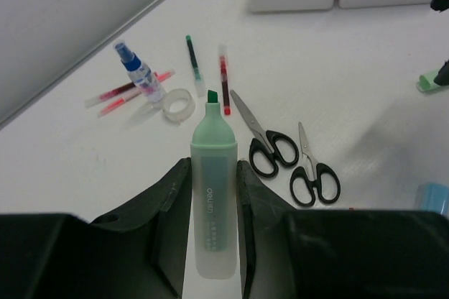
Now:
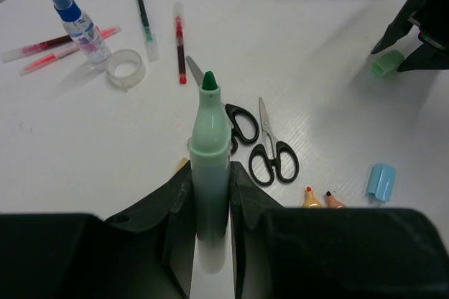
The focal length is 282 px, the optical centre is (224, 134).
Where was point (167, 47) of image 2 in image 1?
[213, 83]
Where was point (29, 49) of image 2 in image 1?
[105, 95]
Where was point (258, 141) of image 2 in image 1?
[299, 164]
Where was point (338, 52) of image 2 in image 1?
[377, 72]
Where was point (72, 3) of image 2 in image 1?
[134, 56]
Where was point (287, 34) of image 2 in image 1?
[324, 61]
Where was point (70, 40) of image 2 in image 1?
[134, 86]
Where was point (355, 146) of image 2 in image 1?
[401, 165]
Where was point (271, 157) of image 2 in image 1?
[311, 178]
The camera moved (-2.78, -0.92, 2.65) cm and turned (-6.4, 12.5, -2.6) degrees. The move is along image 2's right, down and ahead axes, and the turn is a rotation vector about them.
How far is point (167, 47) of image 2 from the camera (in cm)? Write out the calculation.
Match in image 1: (213, 83)
Lens distortion: small
With the camera's turn undone = (213, 83) rotated by (6.4, -12.5, 2.6) degrees = (152, 45)
Disparity in x = 152 - 167 = -15 px
Pixels from centre = 152 - 224 = -72 px
Depth = (focal length × move right - pixels from centre × move ahead) / disparity = (282 × (-2.78) - (-72) × 2.65) / (-15) = (-783.96 - (-190.8)) / (-15) = -593.16 / (-15) = 39.5 cm
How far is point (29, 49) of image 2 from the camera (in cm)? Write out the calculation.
Match in image 1: (105, 95)
Lens distortion: small
With the camera's turn undone = (105, 95) rotated by (6.4, -12.5, 2.6) degrees = (22, 47)
Disparity in x = 22 - 29 = -7 px, too small to triangulate
Estimated depth ≈ 40.1 cm
